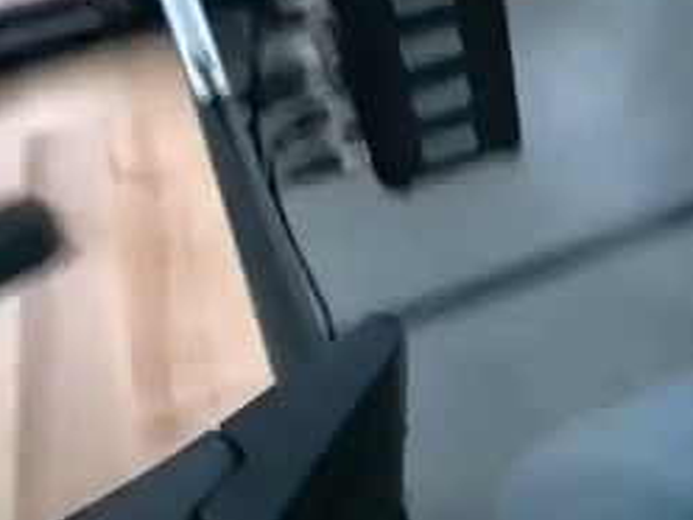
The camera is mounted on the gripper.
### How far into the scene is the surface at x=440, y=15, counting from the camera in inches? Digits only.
25.6

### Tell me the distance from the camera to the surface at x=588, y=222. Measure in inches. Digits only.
61.7

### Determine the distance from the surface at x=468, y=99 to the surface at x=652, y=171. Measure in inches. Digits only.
41.9

